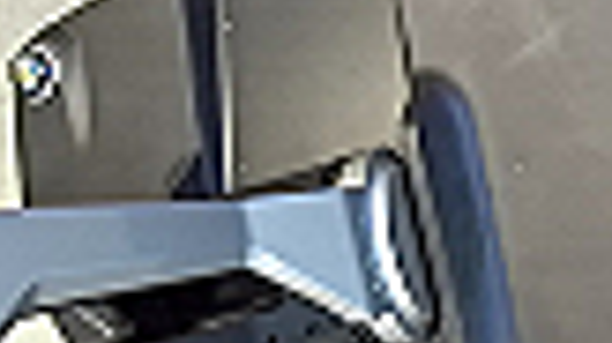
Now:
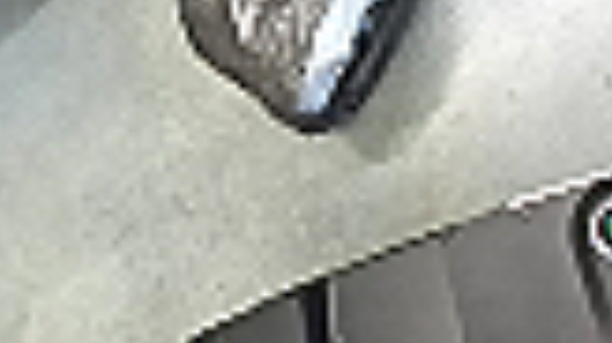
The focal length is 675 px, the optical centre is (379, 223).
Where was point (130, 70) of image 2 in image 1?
out of view
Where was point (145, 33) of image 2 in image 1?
out of view
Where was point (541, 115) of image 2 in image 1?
out of view
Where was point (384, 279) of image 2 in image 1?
out of view
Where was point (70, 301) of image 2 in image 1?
out of view
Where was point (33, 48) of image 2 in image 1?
out of view
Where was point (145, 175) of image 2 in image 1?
out of view
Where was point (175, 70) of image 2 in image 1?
out of view
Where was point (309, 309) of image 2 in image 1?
out of view
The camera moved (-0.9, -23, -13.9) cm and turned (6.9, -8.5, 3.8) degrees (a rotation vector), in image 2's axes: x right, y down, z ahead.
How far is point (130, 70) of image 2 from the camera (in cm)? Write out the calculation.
Match in image 1: out of view, so can't triangulate
Depth ≈ 134.0 cm
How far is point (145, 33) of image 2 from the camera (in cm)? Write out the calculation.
Match in image 1: out of view, so can't triangulate
Depth ≈ 131.6 cm
